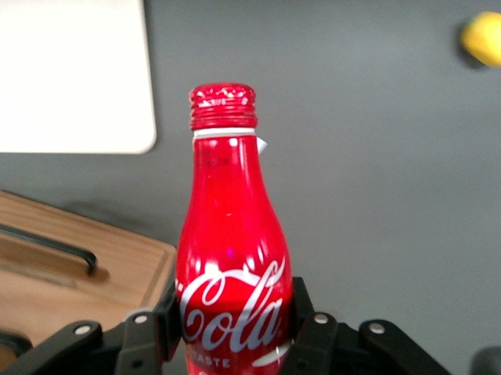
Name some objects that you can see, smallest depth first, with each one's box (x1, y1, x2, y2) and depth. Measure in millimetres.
- wooden box: [0, 191, 175, 345], 371 mm
- white board: [0, 0, 156, 153], 432 mm

